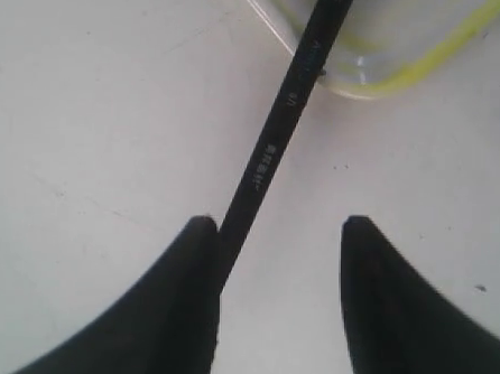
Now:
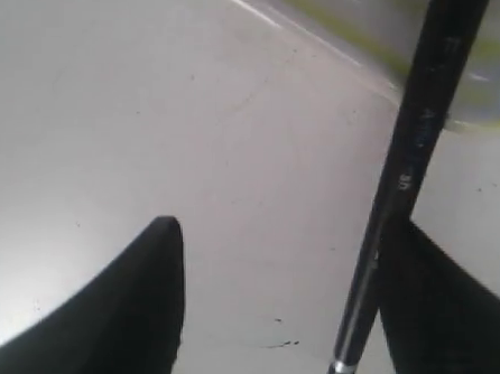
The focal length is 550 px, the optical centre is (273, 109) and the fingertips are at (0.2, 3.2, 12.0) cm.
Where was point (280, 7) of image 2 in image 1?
out of view
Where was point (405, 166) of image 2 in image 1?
[294, 85]
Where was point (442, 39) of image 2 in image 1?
out of view
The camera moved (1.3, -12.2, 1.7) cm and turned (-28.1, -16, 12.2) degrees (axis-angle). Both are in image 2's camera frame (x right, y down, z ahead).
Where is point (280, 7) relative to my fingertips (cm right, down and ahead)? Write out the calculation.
Same point in image 1: out of view, so can't triangulate
Estimated depth ≈ 13.9 cm
Right of the camera = (x − centre x) × depth / focal length = (280 − 273) × 13.9 / 550 = 0.2 cm
Down from the camera = (y − centre y) × depth / focal length = (7 − 109) × 13.9 / 550 = -2.6 cm
Offset = (right, down, depth) − fingertips = (0.2, -2.6, 13.9) − (0.2, 3.2, 12.0) = (0.0, -5.8, 1.9) cm
Would closing now pinch that exact spot? no
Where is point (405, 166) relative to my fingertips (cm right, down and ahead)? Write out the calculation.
Same point in image 1: (294, 85)
Lens distortion: small
Corrected for the turn = (294, 85) rotated by (28.1, 16, -12.2) degrees = (432, -251)
Shift in y = -251 − 166 = -417 px
Pixels from centre = -251 − 109 = -360 px
Depth = (focal length × move down − pixels from centre × move ahead) / shift = (550 × (-12.2) − (-360) × 1.7) / (-417) = (-6710 − (-612)) / (-417) = -6098 / (-417) = 14.6 cm
Right of the camera = (x − centre x) × depth / focal length = (405 − 273) × 14.6 / 550 = 3.5 cm
Down from the camera = (y − centre y) × depth / focal length = (166 − 109) × 14.6 / 550 = 1.5 cm
Offset = (right, down, depth) − fingertips = (3.5, 1.5, 14.6) − (0.2, 3.2, 12.0) = (3.3, -1.7, 2.6) cm
Would closing now pinch that exact spot? no
